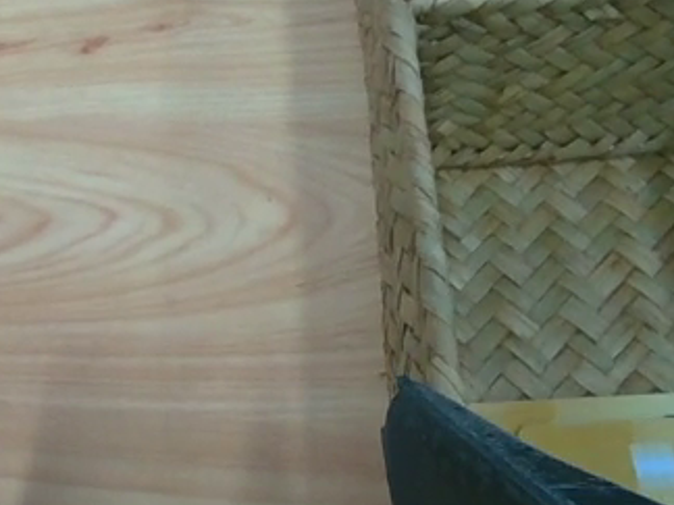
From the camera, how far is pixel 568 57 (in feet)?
0.702

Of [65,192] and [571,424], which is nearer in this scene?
[571,424]

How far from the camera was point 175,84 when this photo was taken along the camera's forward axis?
26.6 cm

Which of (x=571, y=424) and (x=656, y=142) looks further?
(x=656, y=142)

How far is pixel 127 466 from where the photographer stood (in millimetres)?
207

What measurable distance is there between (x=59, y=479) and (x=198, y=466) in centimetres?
3.4

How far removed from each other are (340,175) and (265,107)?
3.2cm

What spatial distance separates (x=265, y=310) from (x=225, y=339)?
1.3 cm

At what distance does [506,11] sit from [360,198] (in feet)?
0.209

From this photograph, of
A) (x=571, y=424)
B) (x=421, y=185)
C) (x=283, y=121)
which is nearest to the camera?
(x=421, y=185)

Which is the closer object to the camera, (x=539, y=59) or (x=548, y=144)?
(x=539, y=59)

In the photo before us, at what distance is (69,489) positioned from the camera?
0.669ft

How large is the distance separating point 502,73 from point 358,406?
82mm

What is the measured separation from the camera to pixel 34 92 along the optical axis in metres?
0.265

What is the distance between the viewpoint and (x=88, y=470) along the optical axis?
20.6 cm

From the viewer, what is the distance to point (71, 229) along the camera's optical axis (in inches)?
9.47

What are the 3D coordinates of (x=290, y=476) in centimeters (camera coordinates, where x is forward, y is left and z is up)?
(20.7, 1.1, -5.2)

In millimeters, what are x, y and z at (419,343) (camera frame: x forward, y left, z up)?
(166, -14, -16)

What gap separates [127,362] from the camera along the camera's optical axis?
221 mm

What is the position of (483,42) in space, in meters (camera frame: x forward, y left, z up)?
(0.208, -0.030, 0.045)

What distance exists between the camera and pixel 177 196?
24.6 centimetres

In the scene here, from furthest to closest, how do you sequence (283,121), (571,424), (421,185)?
(283,121), (571,424), (421,185)

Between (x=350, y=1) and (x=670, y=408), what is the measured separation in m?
0.145
